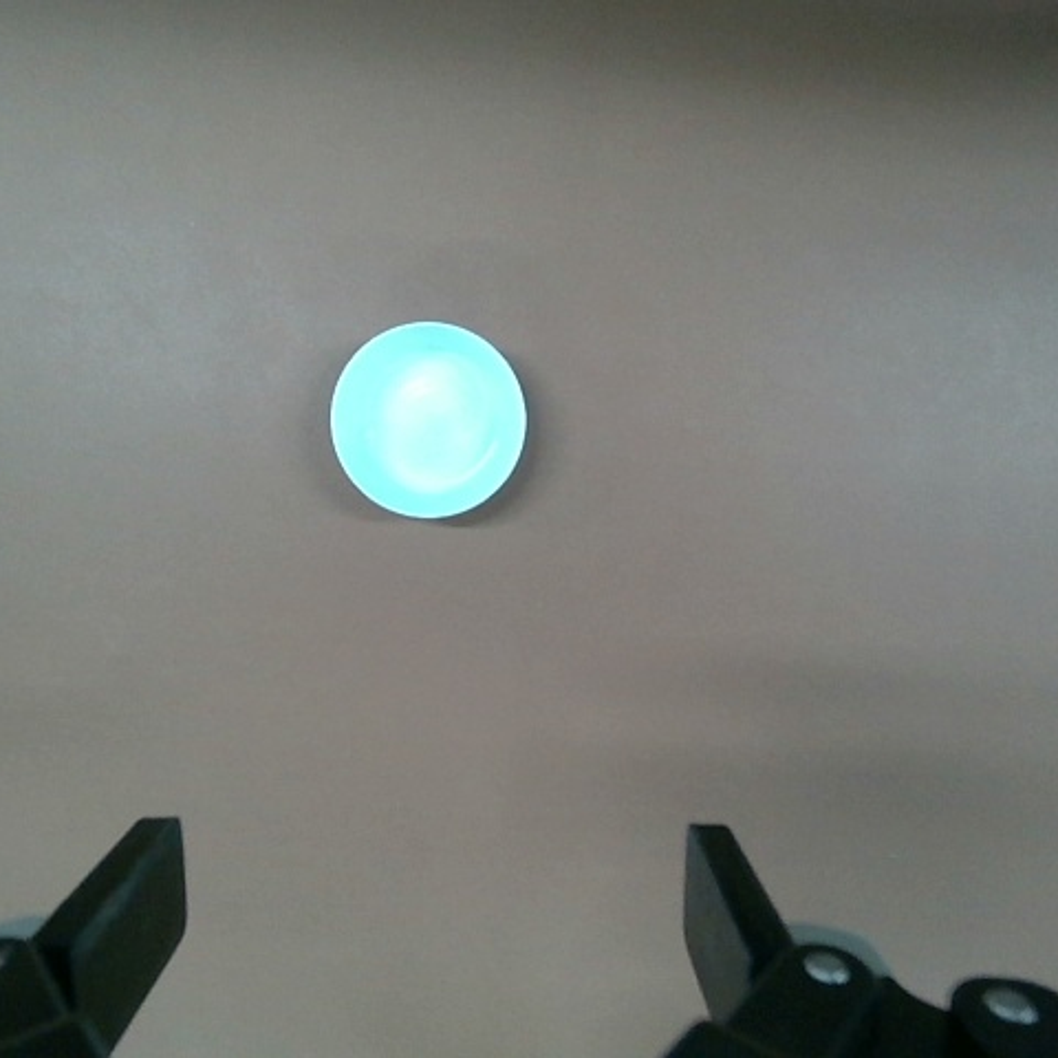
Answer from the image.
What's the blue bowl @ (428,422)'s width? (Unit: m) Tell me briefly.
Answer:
0.125m, roughly.
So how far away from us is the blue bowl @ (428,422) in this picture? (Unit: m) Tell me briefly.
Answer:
Approximately 0.558m.
